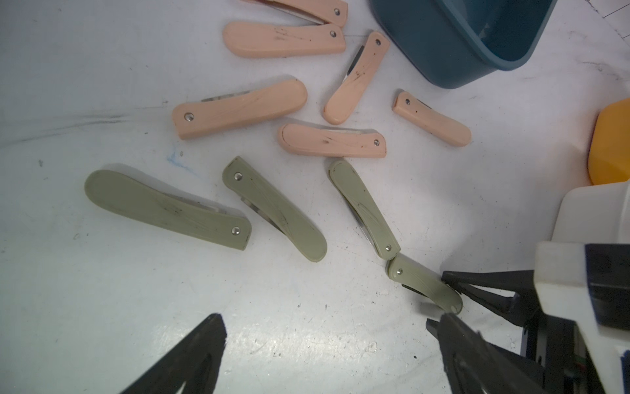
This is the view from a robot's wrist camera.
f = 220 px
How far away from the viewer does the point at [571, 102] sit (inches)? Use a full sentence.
The z-distance from the camera to the point at [571, 102] is 13.1 in.

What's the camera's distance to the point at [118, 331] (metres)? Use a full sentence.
The depth of the point at [118, 331] is 0.142 m.

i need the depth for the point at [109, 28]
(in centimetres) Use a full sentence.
The range from the camera to the point at [109, 28] is 14.4 cm.

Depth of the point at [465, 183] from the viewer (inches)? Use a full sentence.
From the viewpoint of this photo, the point at [465, 183] is 9.9 in away.

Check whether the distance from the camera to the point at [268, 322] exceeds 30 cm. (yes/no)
No

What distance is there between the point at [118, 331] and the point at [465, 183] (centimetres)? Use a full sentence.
The segment joining the point at [118, 331] and the point at [465, 183] has a length of 32.6 cm.

